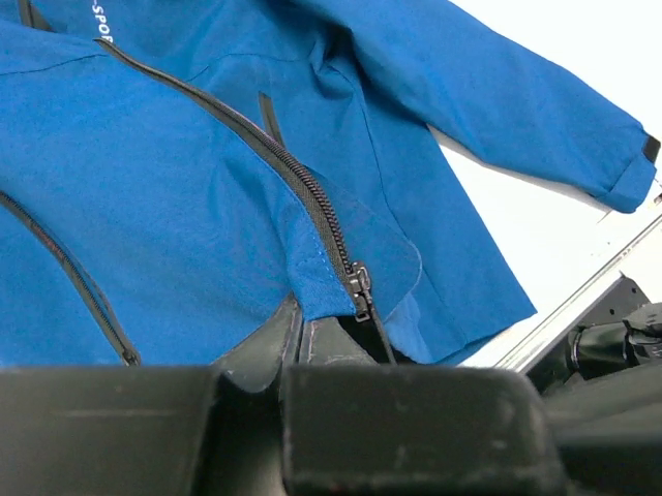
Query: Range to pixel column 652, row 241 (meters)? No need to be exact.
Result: 0.44 meters
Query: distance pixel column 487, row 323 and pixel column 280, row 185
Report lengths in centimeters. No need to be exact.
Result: 27 centimeters
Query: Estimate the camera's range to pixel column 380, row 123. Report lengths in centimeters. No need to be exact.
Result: 39 centimeters
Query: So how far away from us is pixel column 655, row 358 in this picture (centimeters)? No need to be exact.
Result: 28 centimeters
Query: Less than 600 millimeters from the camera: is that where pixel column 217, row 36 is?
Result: yes
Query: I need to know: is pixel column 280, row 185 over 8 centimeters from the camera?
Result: yes
